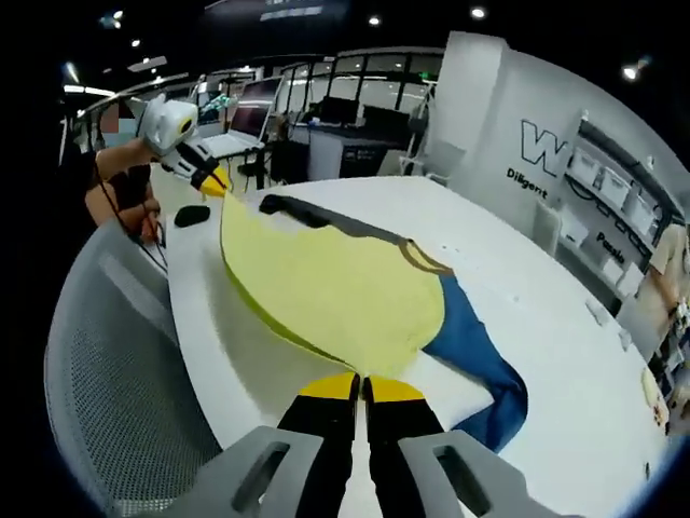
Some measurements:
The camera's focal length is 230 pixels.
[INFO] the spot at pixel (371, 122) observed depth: 3.08 metres.
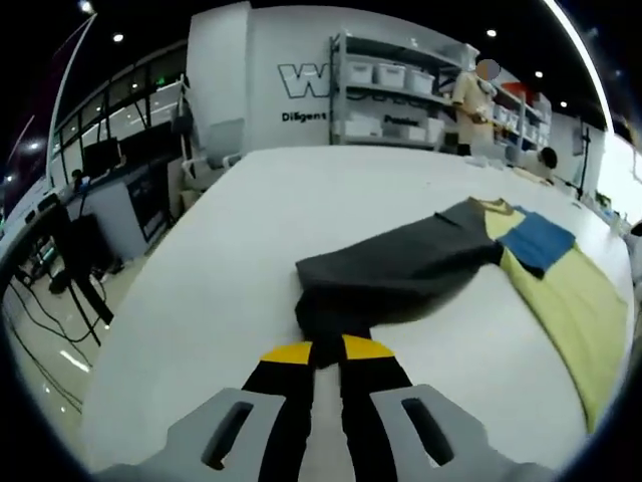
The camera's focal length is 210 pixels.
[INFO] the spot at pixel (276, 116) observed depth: 2.13 metres.
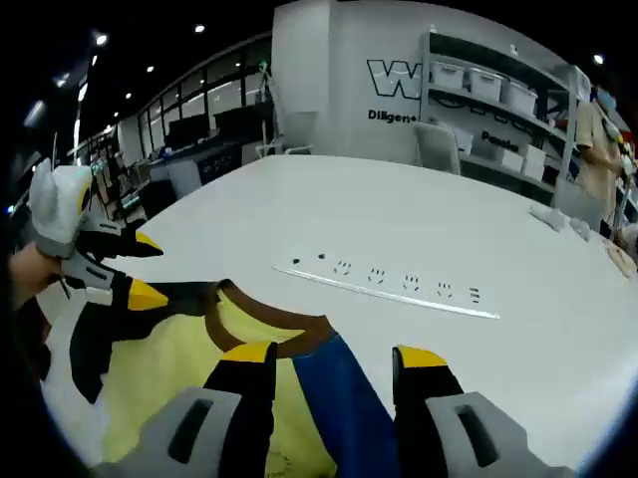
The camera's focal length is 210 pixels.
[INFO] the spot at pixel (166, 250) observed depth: 0.30 metres.
